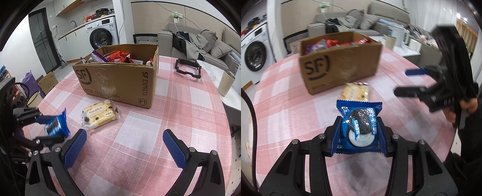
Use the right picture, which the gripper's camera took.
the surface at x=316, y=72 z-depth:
8.5 inches.
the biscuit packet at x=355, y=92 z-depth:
9.6 inches.
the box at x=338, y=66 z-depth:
9.5 inches.
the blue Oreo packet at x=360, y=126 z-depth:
3.9 inches.
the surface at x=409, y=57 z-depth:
36.5 inches.
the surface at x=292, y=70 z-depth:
13.9 inches.
